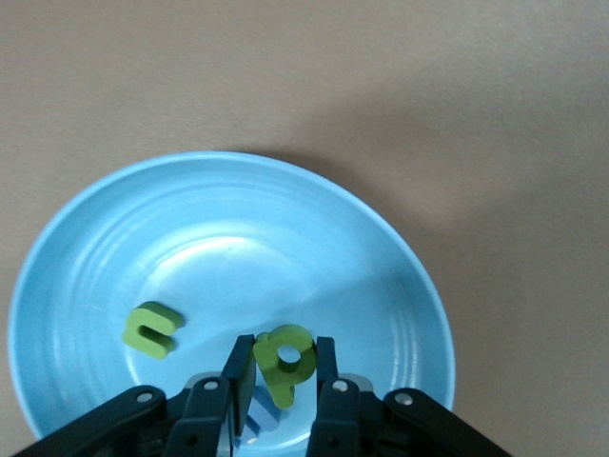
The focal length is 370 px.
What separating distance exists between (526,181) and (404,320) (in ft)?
0.27

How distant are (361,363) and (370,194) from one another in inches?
3.20

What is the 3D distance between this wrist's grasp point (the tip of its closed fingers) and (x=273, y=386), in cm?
1.4

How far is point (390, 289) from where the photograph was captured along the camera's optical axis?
16.4 centimetres

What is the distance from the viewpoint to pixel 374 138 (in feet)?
0.53

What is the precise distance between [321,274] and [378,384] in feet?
0.20

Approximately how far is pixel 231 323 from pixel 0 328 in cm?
12.9

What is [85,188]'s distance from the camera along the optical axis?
17.7 centimetres

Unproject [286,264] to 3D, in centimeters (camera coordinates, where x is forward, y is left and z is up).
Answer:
(17.3, 1.0, -1.5)

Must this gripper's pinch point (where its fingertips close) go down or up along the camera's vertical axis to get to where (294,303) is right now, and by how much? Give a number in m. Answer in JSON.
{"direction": "up", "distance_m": 0.029}

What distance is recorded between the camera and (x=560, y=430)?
18.5cm

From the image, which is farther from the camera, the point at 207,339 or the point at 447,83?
the point at 207,339

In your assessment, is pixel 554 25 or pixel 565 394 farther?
pixel 565 394

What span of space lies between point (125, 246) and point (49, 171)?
2.06 inches

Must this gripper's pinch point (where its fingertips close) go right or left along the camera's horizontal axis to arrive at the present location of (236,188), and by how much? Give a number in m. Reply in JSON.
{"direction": "left", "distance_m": 0.021}

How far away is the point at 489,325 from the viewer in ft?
0.58

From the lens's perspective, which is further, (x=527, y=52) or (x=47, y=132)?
(x=47, y=132)

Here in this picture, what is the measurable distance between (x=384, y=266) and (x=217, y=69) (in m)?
0.11

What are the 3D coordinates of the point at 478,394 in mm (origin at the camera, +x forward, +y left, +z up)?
(184, -86, -81)

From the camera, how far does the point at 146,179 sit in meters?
0.15

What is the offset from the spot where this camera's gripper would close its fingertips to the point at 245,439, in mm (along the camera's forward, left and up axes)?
(22, 21, -43)

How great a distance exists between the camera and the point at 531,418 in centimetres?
18.5

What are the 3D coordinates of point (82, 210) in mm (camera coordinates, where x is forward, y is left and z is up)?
(154, 95, 9)

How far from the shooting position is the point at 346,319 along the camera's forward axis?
175mm

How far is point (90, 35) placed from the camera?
6.38 inches
